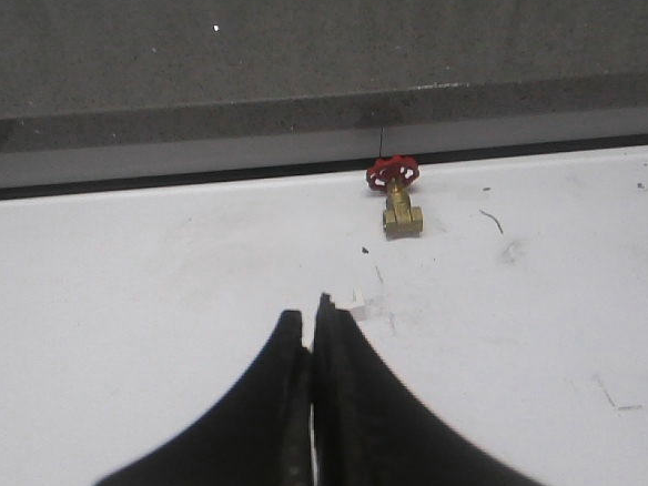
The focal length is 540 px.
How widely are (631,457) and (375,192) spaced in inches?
11.79

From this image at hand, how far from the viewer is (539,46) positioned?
53.8 centimetres

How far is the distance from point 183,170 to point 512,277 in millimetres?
333

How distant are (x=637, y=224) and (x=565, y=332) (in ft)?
0.487

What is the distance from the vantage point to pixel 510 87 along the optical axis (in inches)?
19.75

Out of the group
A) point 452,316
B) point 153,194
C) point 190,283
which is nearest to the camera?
point 452,316

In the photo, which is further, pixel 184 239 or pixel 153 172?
pixel 153 172

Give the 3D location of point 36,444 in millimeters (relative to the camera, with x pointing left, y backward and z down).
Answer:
(198, -380, 138)

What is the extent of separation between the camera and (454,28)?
570 millimetres

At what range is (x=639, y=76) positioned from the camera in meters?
0.504

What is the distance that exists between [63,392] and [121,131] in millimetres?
237

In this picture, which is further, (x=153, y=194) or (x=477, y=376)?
(x=153, y=194)

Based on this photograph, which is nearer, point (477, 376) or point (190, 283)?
point (477, 376)

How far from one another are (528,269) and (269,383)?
0.420 metres

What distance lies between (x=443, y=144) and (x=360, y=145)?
0.086m

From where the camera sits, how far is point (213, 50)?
557 millimetres

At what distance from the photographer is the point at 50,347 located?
17.02 inches

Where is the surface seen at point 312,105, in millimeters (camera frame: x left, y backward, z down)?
(11, -502, -128)

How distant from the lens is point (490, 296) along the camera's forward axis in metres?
0.450

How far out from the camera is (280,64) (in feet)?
1.743

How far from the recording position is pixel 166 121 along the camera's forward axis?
19.81 inches

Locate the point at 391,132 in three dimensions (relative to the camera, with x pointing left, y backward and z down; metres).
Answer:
(-0.066, -0.536, -0.109)

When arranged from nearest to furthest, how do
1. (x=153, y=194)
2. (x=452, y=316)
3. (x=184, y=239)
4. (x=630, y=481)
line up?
(x=630, y=481) < (x=452, y=316) < (x=184, y=239) < (x=153, y=194)
